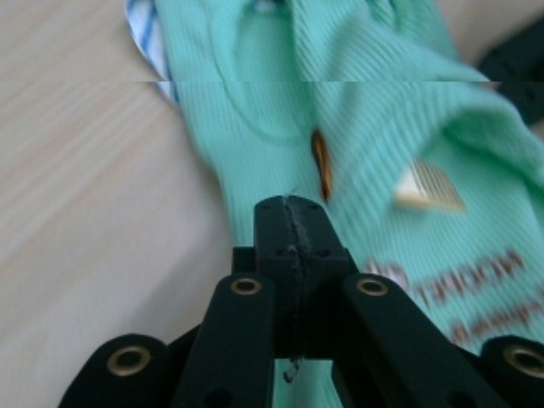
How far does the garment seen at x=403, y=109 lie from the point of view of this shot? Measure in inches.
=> 4.8 in.
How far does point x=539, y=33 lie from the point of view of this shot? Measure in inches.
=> 6.0 in.
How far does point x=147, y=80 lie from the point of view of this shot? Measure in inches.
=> 7.1 in.
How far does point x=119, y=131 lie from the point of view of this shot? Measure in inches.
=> 6.6 in.
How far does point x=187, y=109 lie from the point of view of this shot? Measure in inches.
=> 6.7 in.
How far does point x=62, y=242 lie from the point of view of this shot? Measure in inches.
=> 5.6 in.
